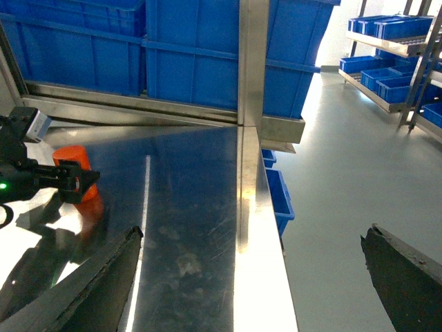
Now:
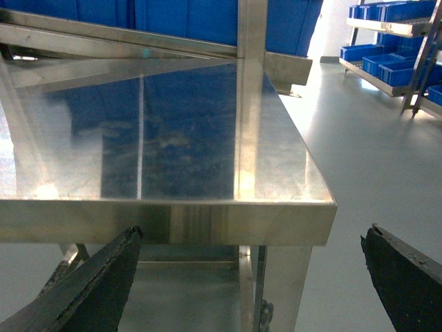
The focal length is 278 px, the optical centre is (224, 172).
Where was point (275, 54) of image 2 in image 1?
[271, 118]
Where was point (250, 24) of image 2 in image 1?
[249, 99]
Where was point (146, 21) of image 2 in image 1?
[156, 89]
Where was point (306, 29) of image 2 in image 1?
[299, 96]
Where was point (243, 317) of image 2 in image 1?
out of view
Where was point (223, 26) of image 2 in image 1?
[225, 94]
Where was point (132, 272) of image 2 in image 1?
on the gripper
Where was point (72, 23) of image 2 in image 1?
[91, 93]
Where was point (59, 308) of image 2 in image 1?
on the gripper
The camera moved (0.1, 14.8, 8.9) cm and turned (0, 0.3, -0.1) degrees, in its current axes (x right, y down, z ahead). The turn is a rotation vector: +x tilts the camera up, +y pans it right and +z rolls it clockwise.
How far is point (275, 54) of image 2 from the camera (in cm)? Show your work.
Match in image 1: (271, 118)
Lens distortion: small
Corrected for the turn = (271, 118) rotated by (0, -0.3, 0.1) degrees = (270, 118)
Parallax in y = 118 - 54 = 64 px
Pixels from centre = 118 - 172 = -54 px
Depth = (focal length * move down - pixels from centre * move ahead) / parallax = (278 * 14.8 - (-54) * 8.9) / 64 = (4114.4 - (-480.6)) / 64 = 4595 / 64 = 71.8 cm
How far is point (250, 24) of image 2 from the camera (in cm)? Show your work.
Match in image 1: (249, 99)
Lens distortion: small
Corrected for the turn = (249, 99) rotated by (0, -0.3, 0.1) degrees = (248, 99)
Parallax in y = 99 - 24 = 75 px
Pixels from centre = 99 - 172 = -73 px
Depth = (focal length * move down - pixels from centre * move ahead) / parallax = (278 * 14.8 - (-73) * 8.9) / 75 = (4114.4 - (-649.7)) / 75 = 4764.1 / 75 = 63.5 cm
